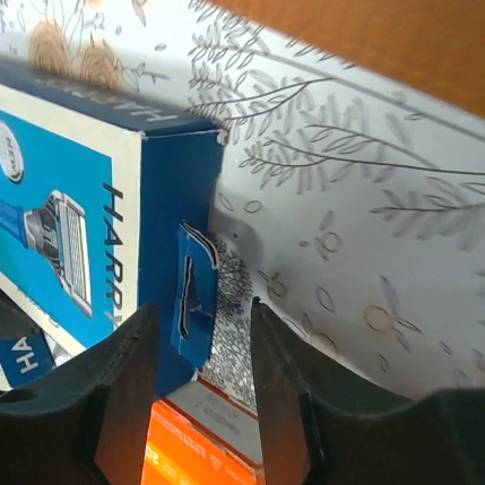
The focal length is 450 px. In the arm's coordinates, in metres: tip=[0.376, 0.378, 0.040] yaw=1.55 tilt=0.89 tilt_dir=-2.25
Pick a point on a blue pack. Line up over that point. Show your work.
Blue pack: at (78, 183)
Where the gripper would land: (208, 310)
Error right in the picture ≈ -0.050 m
Error up in the picture ≈ 0.038 m
Picture right, in the arm's axes = (cos(yaw), sin(yaw)) = (cos(1.55), sin(1.55)) = (0.021, 1.000)
Picture up, in the arm's axes = (-sin(yaw), cos(yaw)) = (-1.000, 0.021)
Move = error right * picture right + error up * picture up = -0.050 * (0.021, 1.000) + 0.038 * (-1.000, 0.021) = (-0.039, -0.049) m
Target = tip + move = (0.376, 0.378) + (-0.039, -0.049) = (0.337, 0.329) m
Distance to move = sqrt((-0.039)^2 + (-0.049)^2) = 0.063 m
Lined up to begin with (within 0.02 m)? 0.063 >= 0.02, so no
